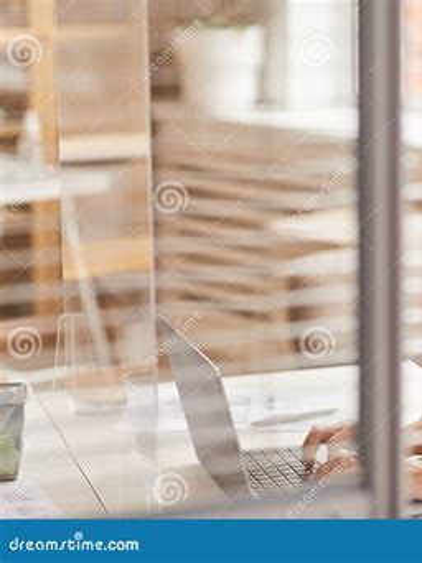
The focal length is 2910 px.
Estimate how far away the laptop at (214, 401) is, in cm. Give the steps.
Opposite edges: (156, 322), (310, 474)
True size ≈ 22.2 cm
Size in the image = sqrt((310 - 156)^2 + (474 - 322)^2) = 216 px
Depth = focal length * true size / size in the image = 2910 * 22.2 / 216 = 299.1 cm
